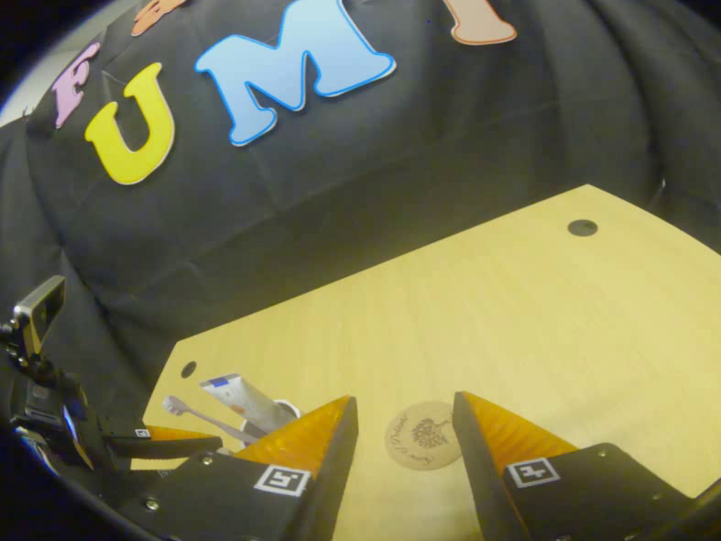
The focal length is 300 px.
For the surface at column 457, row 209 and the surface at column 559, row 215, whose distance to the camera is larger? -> surface at column 457, row 209
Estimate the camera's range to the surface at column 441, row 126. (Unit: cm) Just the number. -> 47.5
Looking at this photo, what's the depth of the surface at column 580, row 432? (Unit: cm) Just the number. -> 16.0
